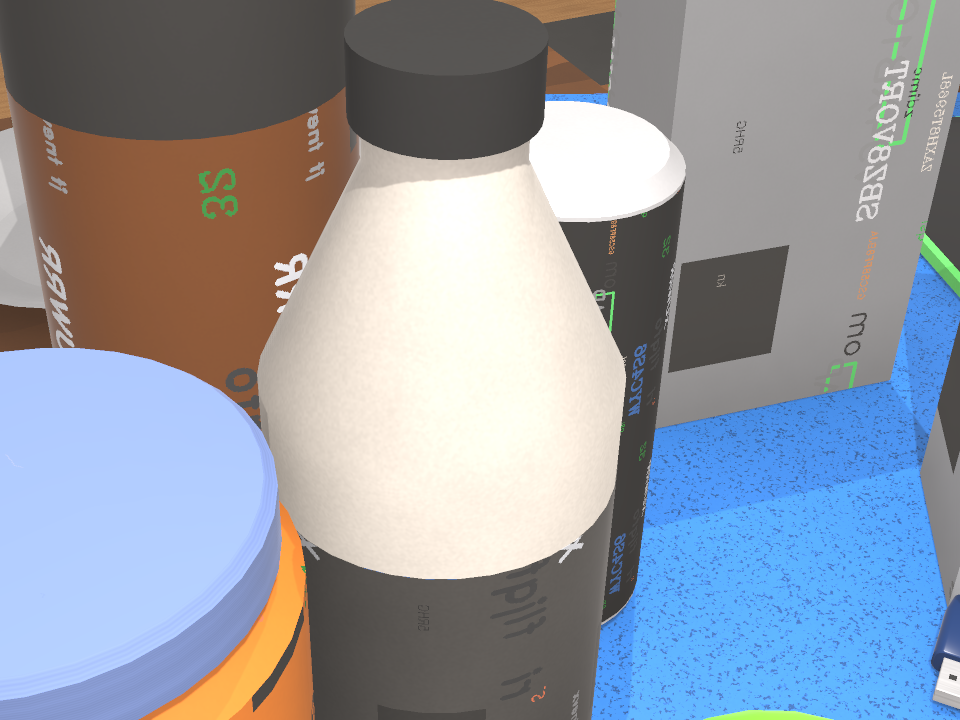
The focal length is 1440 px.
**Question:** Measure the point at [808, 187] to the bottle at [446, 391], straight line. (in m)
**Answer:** 0.235 m

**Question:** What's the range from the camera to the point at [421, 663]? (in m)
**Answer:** 0.244 m

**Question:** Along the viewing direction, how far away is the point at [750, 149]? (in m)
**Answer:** 0.408 m

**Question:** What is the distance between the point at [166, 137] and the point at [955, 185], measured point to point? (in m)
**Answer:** 0.388 m

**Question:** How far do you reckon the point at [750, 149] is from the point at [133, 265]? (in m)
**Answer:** 0.186 m

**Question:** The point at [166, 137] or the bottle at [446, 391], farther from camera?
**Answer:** the point at [166, 137]

